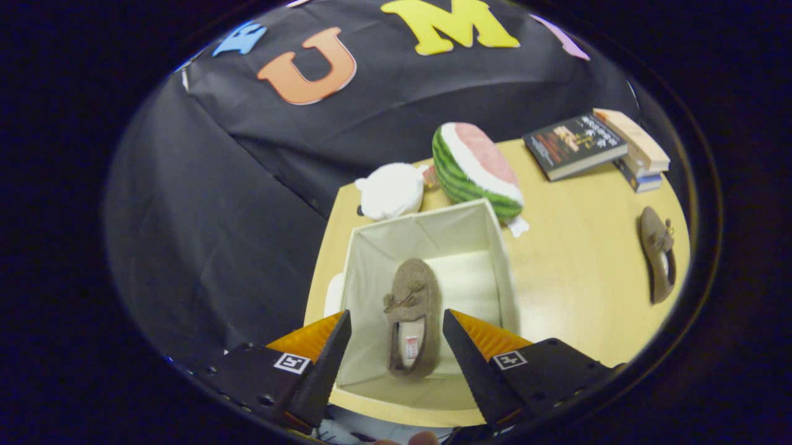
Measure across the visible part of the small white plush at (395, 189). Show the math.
Real span: about 14.8 cm
Edges: (361, 198), (424, 182)
Span in the image = sqrt((424 - 361)^2 + (198 - 182)^2) = 65 px
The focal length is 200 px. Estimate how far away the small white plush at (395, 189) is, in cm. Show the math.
Distance = focal length * real span / span in the image = 200 * 14.8 / 65 = 45.5 cm
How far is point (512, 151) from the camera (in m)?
0.475
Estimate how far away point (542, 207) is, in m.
0.347
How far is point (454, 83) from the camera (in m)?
0.435
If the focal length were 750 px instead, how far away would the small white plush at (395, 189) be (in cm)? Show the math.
Distance = focal length * real span / span in the image = 750 * 14.8 / 65 = 170.8 cm
